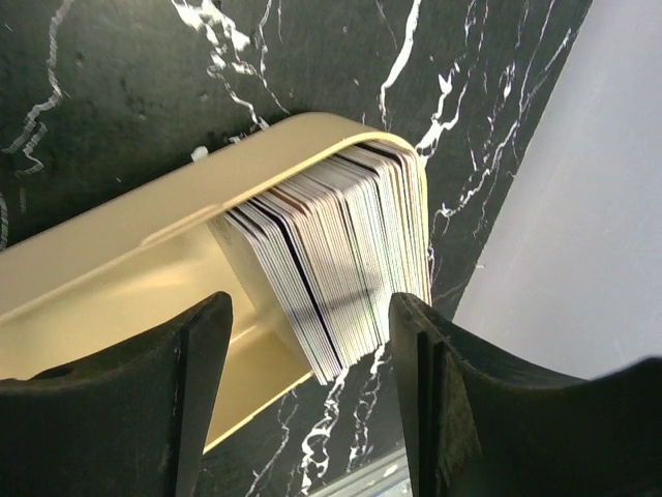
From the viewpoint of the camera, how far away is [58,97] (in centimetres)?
12.0

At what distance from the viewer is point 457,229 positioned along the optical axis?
28.4cm

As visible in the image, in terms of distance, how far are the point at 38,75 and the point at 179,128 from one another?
4.2 centimetres

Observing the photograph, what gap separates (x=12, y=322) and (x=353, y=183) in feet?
0.406

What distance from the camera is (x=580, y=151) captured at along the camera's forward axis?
0.304 m

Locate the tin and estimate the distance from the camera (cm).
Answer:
(125,229), 11.8 cm

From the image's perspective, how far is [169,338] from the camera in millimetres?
93

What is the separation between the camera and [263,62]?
0.151 meters

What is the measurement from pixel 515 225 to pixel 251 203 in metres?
0.276

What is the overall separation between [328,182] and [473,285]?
0.818 ft

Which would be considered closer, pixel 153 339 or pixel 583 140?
pixel 153 339

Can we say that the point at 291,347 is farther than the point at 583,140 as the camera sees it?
No

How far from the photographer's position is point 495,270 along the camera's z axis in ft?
1.163

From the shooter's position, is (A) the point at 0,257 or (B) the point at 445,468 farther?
(A) the point at 0,257

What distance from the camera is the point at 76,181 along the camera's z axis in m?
0.133

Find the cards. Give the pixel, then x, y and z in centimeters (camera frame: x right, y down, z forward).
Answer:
(341, 250), at (0.3, -0.1, 13.6)

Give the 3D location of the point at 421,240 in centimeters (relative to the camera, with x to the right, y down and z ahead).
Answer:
(3.5, -0.5, 15.8)

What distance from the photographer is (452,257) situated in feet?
0.979

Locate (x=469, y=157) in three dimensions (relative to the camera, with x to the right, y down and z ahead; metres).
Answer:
(0.086, -0.059, 0.253)
